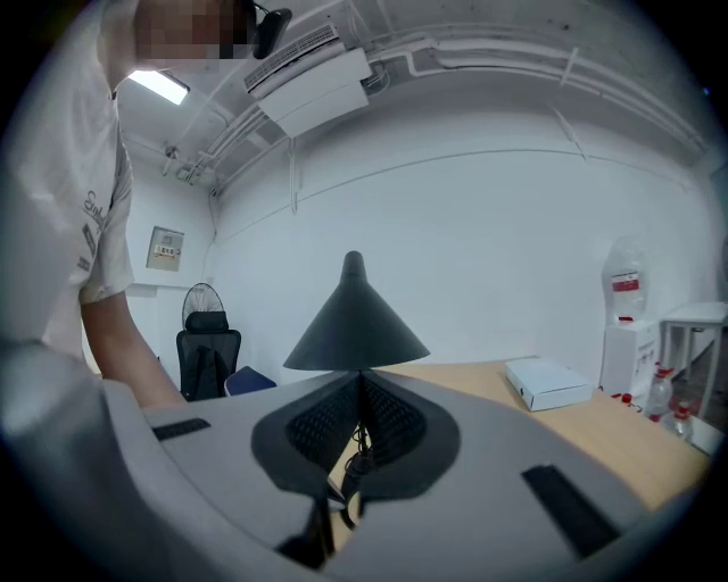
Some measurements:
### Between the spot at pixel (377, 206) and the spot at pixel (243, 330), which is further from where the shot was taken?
the spot at pixel (243, 330)

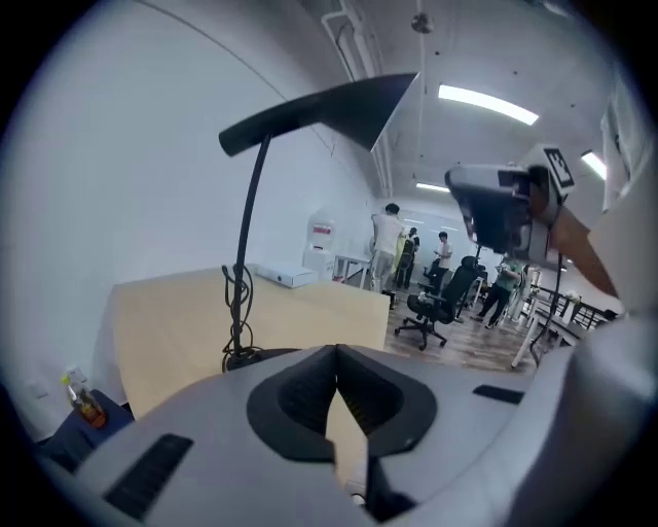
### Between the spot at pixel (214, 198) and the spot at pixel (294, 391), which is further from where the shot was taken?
the spot at pixel (214, 198)

